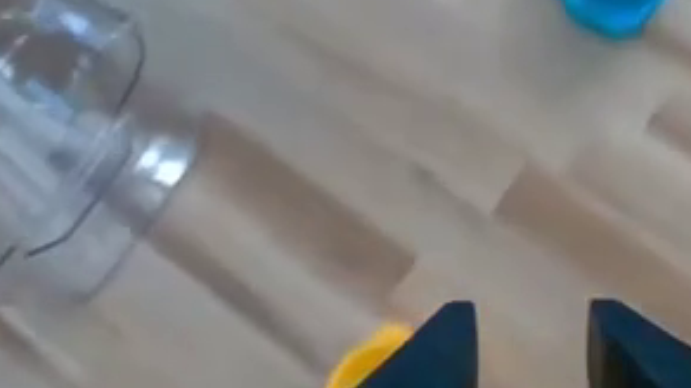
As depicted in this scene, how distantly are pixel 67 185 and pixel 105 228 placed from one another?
0.039m

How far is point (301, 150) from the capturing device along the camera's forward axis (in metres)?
0.473

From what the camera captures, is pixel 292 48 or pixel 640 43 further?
pixel 292 48

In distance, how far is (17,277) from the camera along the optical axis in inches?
19.77

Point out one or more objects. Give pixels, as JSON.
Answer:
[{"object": "yellow cup", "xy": [367, 365]}]

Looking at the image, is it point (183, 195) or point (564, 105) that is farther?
point (183, 195)

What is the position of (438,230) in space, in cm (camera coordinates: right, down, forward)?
(5.5, 2.1, 44.1)

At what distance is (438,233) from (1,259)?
0.272 metres

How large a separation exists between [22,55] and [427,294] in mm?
311

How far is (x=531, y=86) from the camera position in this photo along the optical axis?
0.445 meters

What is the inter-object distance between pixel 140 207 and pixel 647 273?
0.997 ft

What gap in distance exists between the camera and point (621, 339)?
86 mm

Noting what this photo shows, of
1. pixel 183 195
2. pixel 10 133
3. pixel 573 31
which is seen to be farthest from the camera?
pixel 10 133

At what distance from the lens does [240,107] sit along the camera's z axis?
1.608ft

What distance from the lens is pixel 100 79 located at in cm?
51.9

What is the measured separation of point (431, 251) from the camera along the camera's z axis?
0.439 m

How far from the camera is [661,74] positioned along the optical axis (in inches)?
16.78

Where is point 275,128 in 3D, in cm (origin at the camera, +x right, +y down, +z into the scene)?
(-4.0, -4.0, 48.1)
